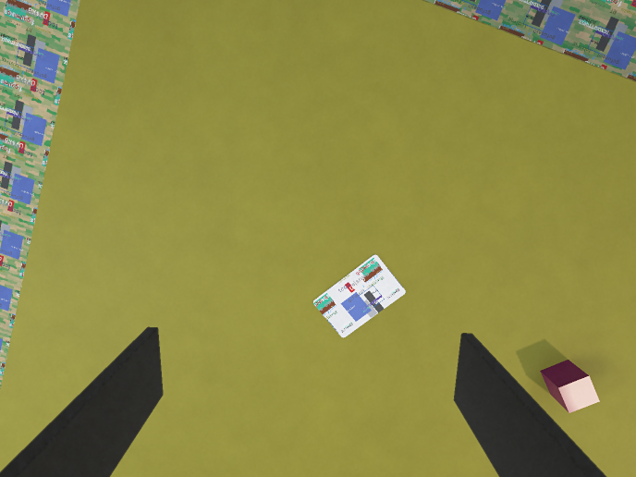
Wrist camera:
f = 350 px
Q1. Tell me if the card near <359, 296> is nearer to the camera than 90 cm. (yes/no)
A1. Yes.

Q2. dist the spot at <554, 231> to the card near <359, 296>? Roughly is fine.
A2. 21 cm.

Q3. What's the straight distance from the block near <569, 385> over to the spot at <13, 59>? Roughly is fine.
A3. 149 cm.

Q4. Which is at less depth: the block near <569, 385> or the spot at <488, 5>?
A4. The block near <569, 385>.

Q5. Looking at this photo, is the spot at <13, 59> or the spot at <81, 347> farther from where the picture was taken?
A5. The spot at <13, 59>.

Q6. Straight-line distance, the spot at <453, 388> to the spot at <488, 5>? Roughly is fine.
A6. 104 cm.

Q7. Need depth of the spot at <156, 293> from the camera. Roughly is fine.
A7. 39 cm.

